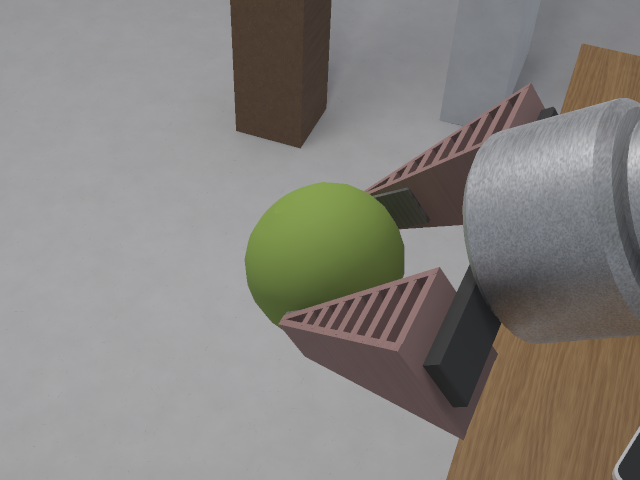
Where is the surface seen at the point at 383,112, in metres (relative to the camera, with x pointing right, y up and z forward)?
(0.160, 0.320, 2.141)

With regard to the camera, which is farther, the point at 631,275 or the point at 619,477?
the point at 619,477

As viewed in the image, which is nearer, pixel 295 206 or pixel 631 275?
pixel 631 275

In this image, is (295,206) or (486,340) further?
(295,206)

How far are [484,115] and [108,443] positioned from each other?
4.152 ft

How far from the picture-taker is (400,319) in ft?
0.824

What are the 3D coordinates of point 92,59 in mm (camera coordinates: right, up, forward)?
(-605, 480, 2265)

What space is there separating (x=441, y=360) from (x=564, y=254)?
0.045m

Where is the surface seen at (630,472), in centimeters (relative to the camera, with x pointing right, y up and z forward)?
(20.1, -15.1, 55.2)

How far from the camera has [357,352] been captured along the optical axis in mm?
263

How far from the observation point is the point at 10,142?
6.592ft

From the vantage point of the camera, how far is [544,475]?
557 millimetres

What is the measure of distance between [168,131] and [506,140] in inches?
73.34

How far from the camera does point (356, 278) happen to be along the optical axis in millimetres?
305

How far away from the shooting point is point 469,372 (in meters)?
0.248

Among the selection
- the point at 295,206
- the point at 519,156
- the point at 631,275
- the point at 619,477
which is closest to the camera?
the point at 631,275

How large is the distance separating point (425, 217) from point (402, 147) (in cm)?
172.6

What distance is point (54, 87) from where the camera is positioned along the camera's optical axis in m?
2.170

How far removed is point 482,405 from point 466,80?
152.4cm

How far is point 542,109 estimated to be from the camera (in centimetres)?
32.1

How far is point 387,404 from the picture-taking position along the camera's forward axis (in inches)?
60.03

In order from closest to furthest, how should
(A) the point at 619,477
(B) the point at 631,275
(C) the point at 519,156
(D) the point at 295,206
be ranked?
(B) the point at 631,275, (C) the point at 519,156, (D) the point at 295,206, (A) the point at 619,477

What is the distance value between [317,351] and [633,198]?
4.76 inches
